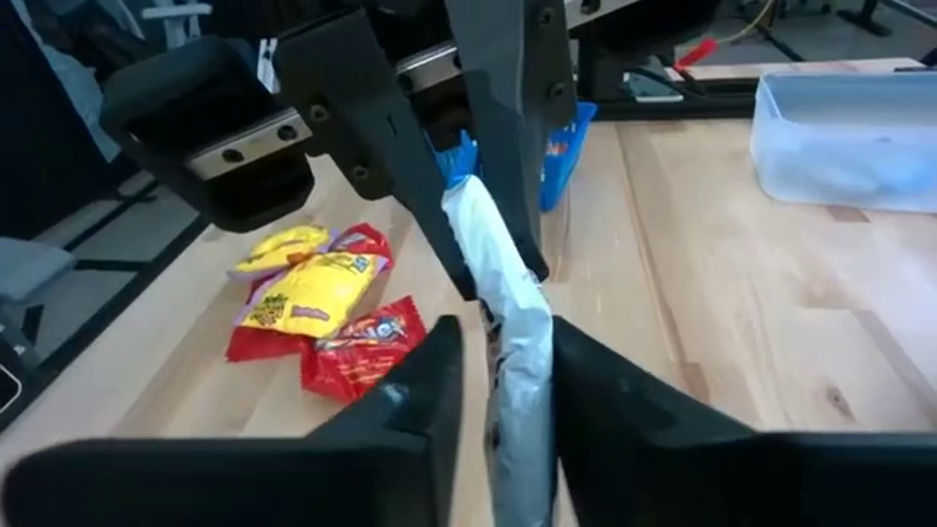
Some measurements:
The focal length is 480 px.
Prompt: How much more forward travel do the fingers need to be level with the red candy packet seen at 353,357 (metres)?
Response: That'd be 0.133 m.

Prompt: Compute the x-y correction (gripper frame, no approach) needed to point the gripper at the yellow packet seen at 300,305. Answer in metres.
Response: Aligning the claw with the yellow packet seen at 300,305 in gripper coordinates takes 0.112 m to the left and 0.071 m down.

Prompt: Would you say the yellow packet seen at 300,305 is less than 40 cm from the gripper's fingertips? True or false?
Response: true

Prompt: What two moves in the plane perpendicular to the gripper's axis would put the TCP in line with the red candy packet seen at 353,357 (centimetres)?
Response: Aligning the claw with the red candy packet seen at 353,357 in the gripper's own frame takes 7.4 cm to the left and 8.8 cm down.

